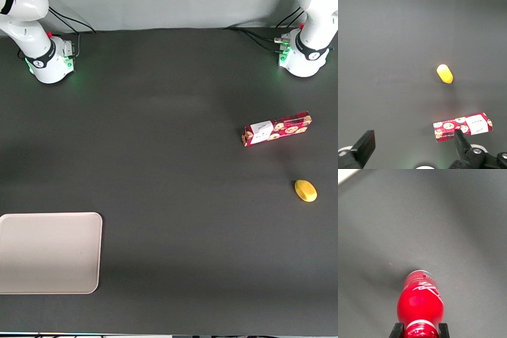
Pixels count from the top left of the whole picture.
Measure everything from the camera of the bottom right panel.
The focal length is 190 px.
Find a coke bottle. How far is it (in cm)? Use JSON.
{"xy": [419, 315], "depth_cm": 15.2}
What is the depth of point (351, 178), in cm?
29.8
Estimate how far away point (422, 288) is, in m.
0.179
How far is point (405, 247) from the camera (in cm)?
32.4
